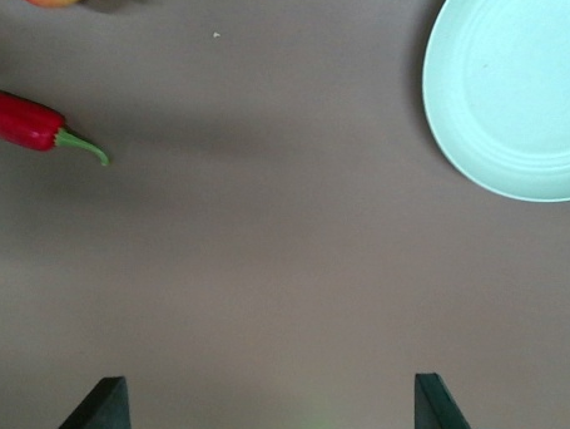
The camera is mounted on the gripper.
distance from pixel (x=415, y=270) to the green plate near (x=569, y=48) - 239 millimetres.
distance from pixel (x=110, y=210) to pixel (x=113, y=295) - 110 millimetres.
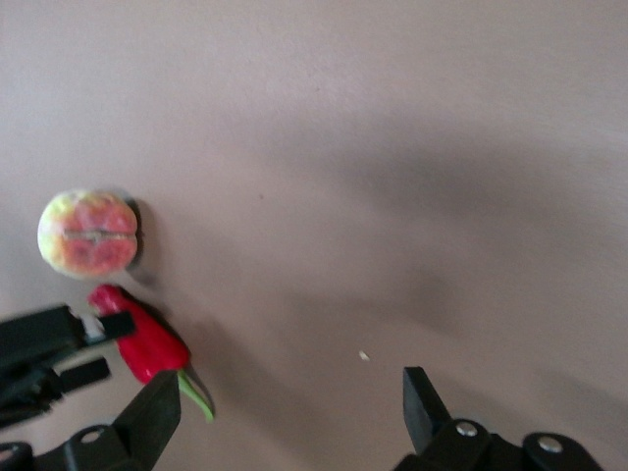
distance from pixel (x=549, y=234) to the chili near (x=148, y=344) - 300 millimetres.
distance from pixel (x=422, y=139) to pixel (x=304, y=423) - 206 millimetres.
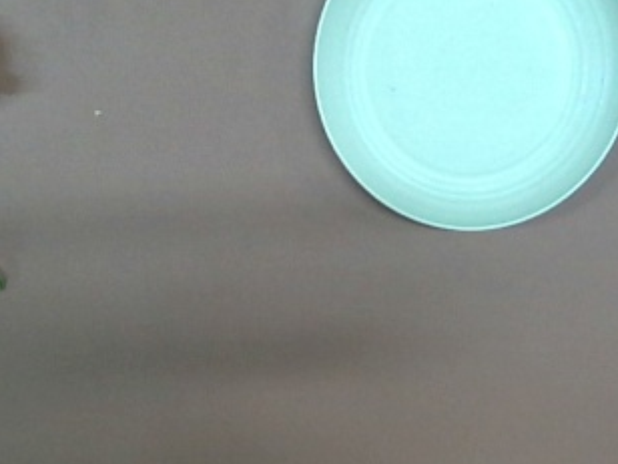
distance from pixel (x=235, y=302) to the green plate near (x=474, y=61) - 261 millimetres.
distance from pixel (x=243, y=149) to pixel (x=295, y=85) - 62 millimetres.
